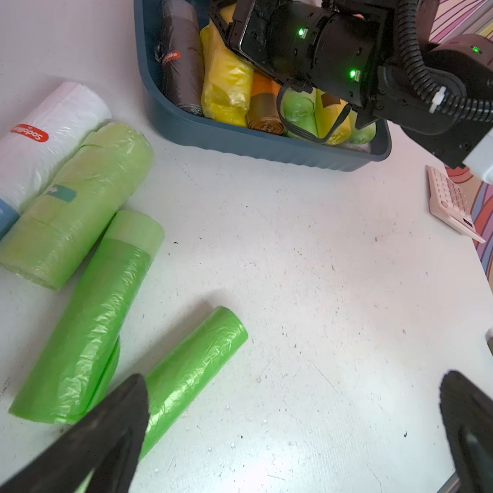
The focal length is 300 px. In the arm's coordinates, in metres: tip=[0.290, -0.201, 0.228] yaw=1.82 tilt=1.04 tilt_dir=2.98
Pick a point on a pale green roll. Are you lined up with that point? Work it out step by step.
Pale green roll: at (76, 203)
Spot straight below the gripper: (163, 380)
Error right in the picture ≈ -0.086 m
Error up in the picture ≈ 0.114 m
Picture right, in the arm's axes = (cos(yaw), sin(yaw)) = (cos(1.82), sin(1.82)) = (-0.247, 0.969)
Picture up, in the arm's axes = (-sin(yaw), cos(yaw)) = (-0.969, -0.247)
Move = error right · picture right + error up · picture up = -0.086 · (-0.247, 0.969) + 0.114 · (-0.969, -0.247) = (-0.089, -0.111) m
Goal = tip + move = (0.290, -0.201) + (-0.089, -0.111) = (0.201, -0.312) m
Distance to move = √((-0.089)² + (-0.111)²) = 0.142 m
Lined up (within 0.02 m)? 0.142 ≥ 0.02, so no
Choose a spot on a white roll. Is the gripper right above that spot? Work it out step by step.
White roll: at (34, 147)
Spot straight below the gripper: (163, 380)
Error right in the picture ≈ -0.122 m
Error up in the picture ≈ 0.151 m
Picture right, in the arm's axes = (cos(yaw), sin(yaw)) = (cos(1.82), sin(1.82)) = (-0.247, 0.969)
Picture up, in the arm's axes = (-sin(yaw), cos(yaw)) = (-0.969, -0.247)
Move = error right · picture right + error up · picture up = -0.122 · (-0.247, 0.969) + 0.151 · (-0.969, -0.247) = (-0.116, -0.156) m
Goal = tip + move = (0.290, -0.201) + (-0.116, -0.156) = (0.174, -0.357) m
Distance to move = √((-0.116)² + (-0.156)²) = 0.194 m
Lined up (within 0.02 m)? 0.194 ≥ 0.02, so no
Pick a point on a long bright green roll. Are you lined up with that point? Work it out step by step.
Long bright green roll: at (96, 322)
Spot straight below the gripper: (163, 380)
Error right in the picture ≈ -0.053 m
Error up in the picture ≈ 0.036 m
Picture right, in the arm's axes = (cos(yaw), sin(yaw)) = (cos(1.82), sin(1.82)) = (-0.247, 0.969)
Picture up, in the arm's axes = (-sin(yaw), cos(yaw)) = (-0.969, -0.247)
Move = error right · picture right + error up · picture up = -0.053 · (-0.247, 0.969) + 0.036 · (-0.969, -0.247) = (-0.022, -0.060) m
Goal = tip + move = (0.290, -0.201) + (-0.022, -0.060) = (0.268, -0.261) m
Distance to move = √((-0.022)² + (-0.060)²) = 0.064 m
Lined up (within 0.02 m)? 0.064 ≥ 0.02, so no
